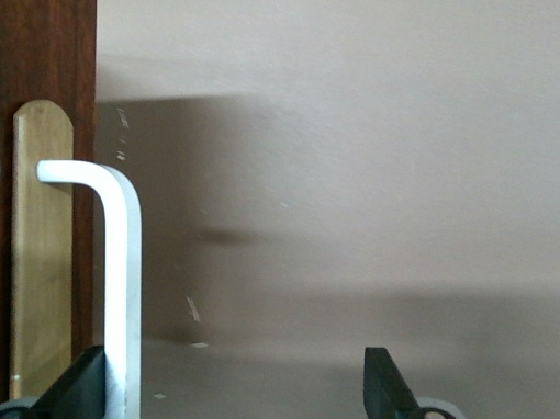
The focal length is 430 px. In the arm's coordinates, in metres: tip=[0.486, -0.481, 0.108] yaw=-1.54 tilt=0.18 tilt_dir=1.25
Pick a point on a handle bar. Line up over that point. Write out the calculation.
Handle bar: pixel (120, 302)
Spot straight below the gripper: (282, 285)
Offset right in the image ~ -0.033 m
Offset up in the image ~ 0.029 m, ignoring height (the point only appears below the landing spot because of the viewpoint)
Image right, in the arm's axes = (cos(yaw), sin(yaw)) = (cos(-1.54), sin(-1.54)) = (0.031, -1.000)
Image up, in the arm's axes = (-sin(yaw), cos(yaw)) = (1.000, 0.031)
Move = offset right * image right + offset up * image up = -0.033 * (0.031, -1.000) + 0.029 * (1.000, 0.031) = (0.028, 0.034) m
Goal = tip + move = (0.486, -0.481) + (0.028, 0.034) = (0.514, -0.447) m
Length of the move = sqrt(0.028**2 + 0.034**2) = 0.044 m
Lined up to begin with (within 0.02 m)? 0.044 >= 0.02, so no
